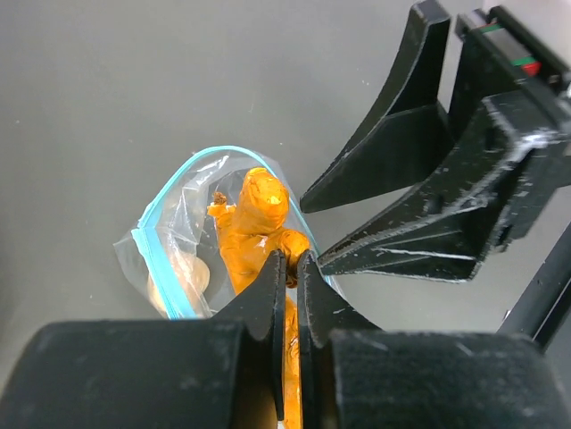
Give me the range from the camera to the point at (544, 312).
Its depth is about 0.318 m.
is the point at (308, 105) nearer to camera compared to the point at (491, 98)
True or false?
False
How far is the point at (114, 126) from me, looking through this camera?
Looks like 0.311 m.
Is the point at (452, 254) farther from the camera than the point at (121, 94), or is it the other way around?
the point at (121, 94)
Measure how far the point at (544, 312) and the point at (491, 98) are from each other.
They're about 0.298 m apart.
What's the depth to the point at (547, 271)?
Somewhere near 0.326 m.
need distance the point at (114, 126) to the point at (547, 271)
0.423 m
